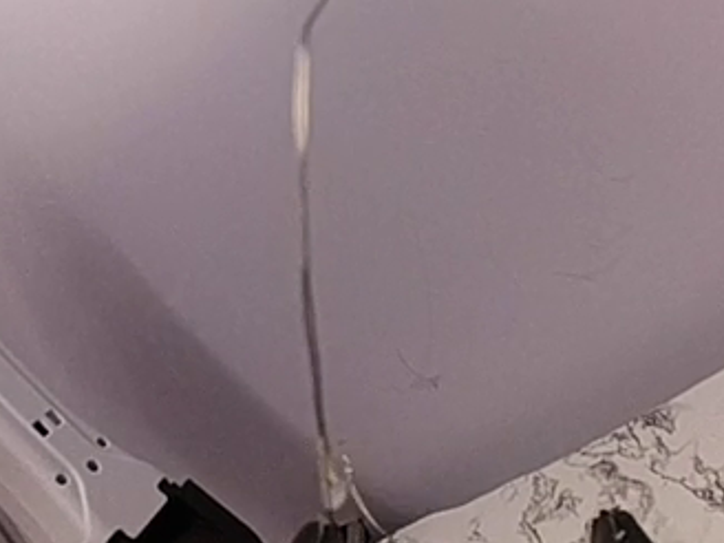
How far is it from pixel (43, 301) over to pixel (67, 349)?
[1] 19 millimetres
[2] 42 millimetres
2
Estimate how far from the lens pixel (694, 38) is.
[1] 958 millimetres
[2] 509 millimetres
[3] 270 millimetres
[4] 1802 millimetres
2
What's the spatial distance between pixel (694, 38) and pixel (120, 34)?
[1] 211 millimetres
[2] 426 millimetres
2
